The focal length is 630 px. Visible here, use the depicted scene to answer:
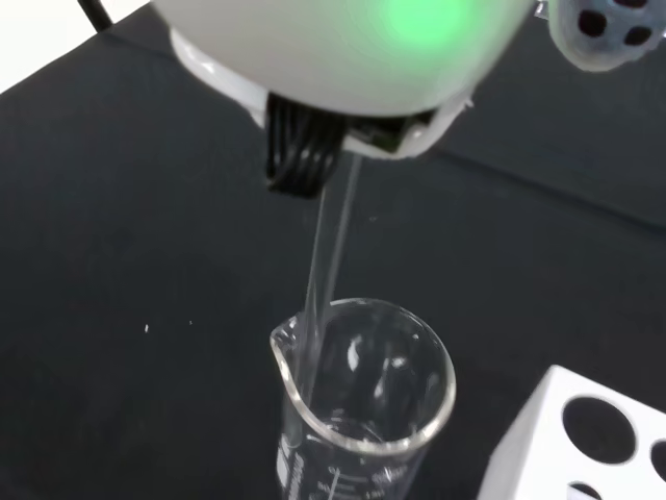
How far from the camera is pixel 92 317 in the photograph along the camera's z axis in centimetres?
36.5

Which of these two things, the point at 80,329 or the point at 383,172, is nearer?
the point at 80,329

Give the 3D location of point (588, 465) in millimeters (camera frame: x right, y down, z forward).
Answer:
(94, 80, 240)

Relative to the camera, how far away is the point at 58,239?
402 millimetres

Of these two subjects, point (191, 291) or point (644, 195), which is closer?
point (191, 291)

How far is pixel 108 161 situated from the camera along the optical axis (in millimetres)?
457

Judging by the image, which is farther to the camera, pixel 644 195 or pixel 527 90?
pixel 527 90

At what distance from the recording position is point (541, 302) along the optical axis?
1.349ft

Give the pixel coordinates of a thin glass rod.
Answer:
[332, 241]

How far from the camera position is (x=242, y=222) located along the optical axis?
0.431m

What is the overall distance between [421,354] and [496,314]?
0.153 m

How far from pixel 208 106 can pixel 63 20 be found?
180 mm

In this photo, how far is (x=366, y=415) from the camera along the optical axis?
30.6 centimetres

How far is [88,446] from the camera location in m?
0.314

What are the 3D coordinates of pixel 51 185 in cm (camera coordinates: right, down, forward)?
(-19.2, -4.4, 43.4)

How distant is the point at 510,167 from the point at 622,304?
14.3 cm

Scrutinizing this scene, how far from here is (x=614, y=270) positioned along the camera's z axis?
43.9cm

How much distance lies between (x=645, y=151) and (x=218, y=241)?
0.369 metres
